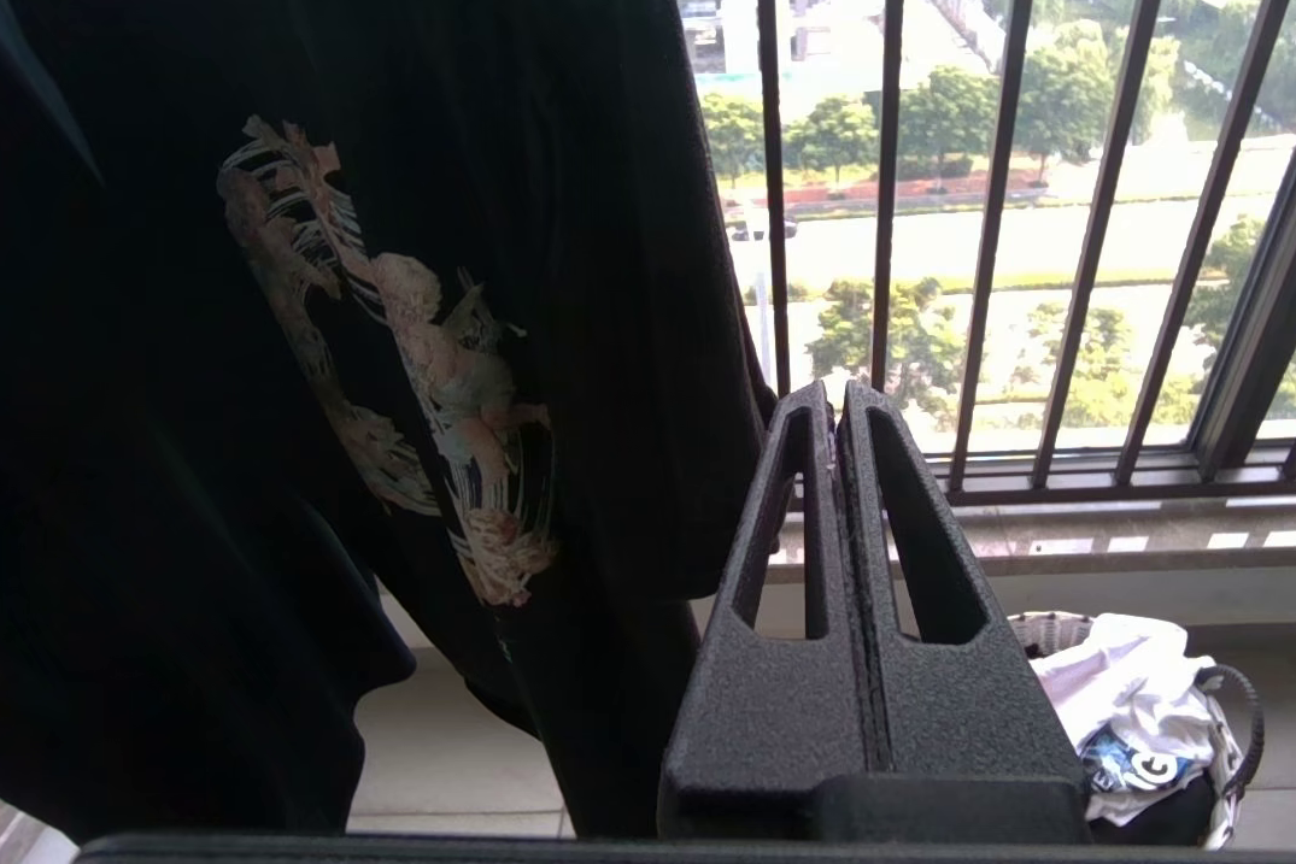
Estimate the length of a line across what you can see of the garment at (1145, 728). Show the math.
True size ≈ 21.2 cm
Opposite edges: (1104, 615), (1170, 795)
Size in the image = sqrt((1170 - 1104)^2 + (795 - 615)^2) = 192 px
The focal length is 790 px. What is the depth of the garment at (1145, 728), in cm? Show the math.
Depth = focal length * true size / size in the image = 790 * 21.2 / 192 = 87.2 cm
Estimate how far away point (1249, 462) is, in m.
1.199
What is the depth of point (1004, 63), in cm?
81.2
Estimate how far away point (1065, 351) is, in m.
1.040
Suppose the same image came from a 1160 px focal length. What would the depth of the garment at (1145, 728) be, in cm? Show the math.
Depth = focal length * true size / size in the image = 1160 * 21.2 / 192 = 128.1 cm
